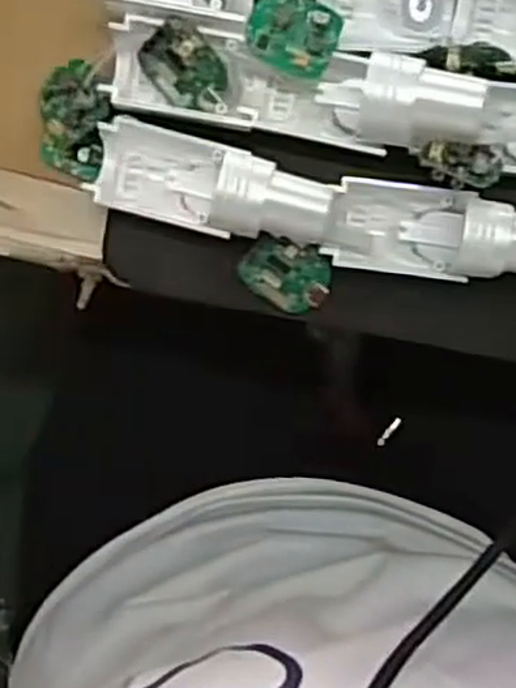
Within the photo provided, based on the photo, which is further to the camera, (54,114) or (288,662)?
(54,114)

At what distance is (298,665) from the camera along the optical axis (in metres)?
0.31

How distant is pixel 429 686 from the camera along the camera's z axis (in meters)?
0.32

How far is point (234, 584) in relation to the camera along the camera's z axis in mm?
429

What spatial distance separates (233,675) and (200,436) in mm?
391

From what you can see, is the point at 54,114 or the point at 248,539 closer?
the point at 54,114

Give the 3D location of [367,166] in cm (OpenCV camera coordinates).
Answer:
(4.3, -6.9, 35.2)

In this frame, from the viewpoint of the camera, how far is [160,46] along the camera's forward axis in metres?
0.34

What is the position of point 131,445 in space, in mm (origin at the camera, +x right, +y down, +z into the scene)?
(-93, 75, 675)

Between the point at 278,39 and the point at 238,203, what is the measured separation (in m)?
0.07

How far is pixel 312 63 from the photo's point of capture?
34.2cm

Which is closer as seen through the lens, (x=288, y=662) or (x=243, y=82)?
(x=288, y=662)

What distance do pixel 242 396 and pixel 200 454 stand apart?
55mm

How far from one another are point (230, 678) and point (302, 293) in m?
0.15

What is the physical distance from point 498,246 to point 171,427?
15.67 inches

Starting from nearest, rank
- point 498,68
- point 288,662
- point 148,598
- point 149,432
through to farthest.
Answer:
point 288,662, point 498,68, point 148,598, point 149,432

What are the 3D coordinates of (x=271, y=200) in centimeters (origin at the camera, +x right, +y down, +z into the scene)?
(0.5, -5.2, 33.3)

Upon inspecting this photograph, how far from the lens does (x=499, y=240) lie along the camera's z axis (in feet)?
1.08

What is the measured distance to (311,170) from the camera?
0.35 metres

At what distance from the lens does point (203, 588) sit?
43.2 centimetres

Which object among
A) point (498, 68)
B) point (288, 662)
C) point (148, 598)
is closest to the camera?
point (288, 662)

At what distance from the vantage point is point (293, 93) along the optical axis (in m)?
0.36
